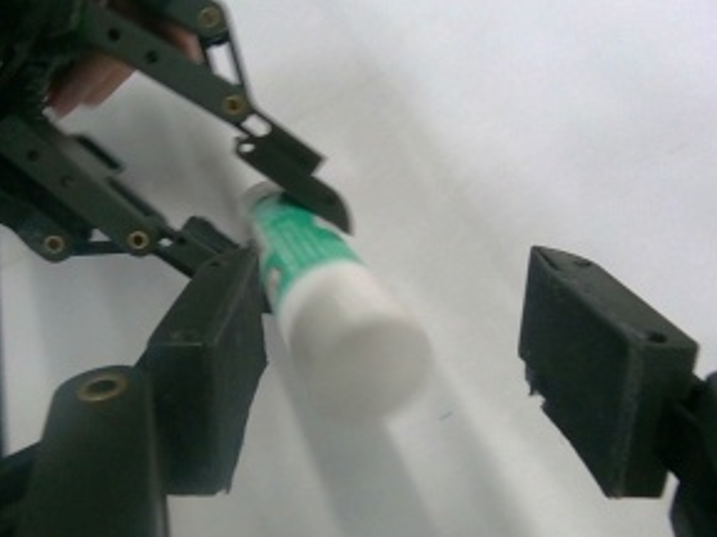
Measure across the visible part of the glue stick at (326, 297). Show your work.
Physical size ≈ 2.4 cm
Edge pixels: (284, 334), (363, 266)
Apparent size = √((363 - 284)² + (334 - 266)²) = 104 px
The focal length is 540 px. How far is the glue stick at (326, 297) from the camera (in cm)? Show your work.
Distance = focal length · physical size / apparent size = 540 · 2.4 / 104 = 12.5 cm
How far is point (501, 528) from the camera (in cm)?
15.6
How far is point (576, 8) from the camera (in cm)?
24.0
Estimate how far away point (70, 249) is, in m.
0.151
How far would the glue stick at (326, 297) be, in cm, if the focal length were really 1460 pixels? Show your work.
Distance = focal length · physical size / apparent size = 1460 · 2.4 / 104 = 33.7 cm
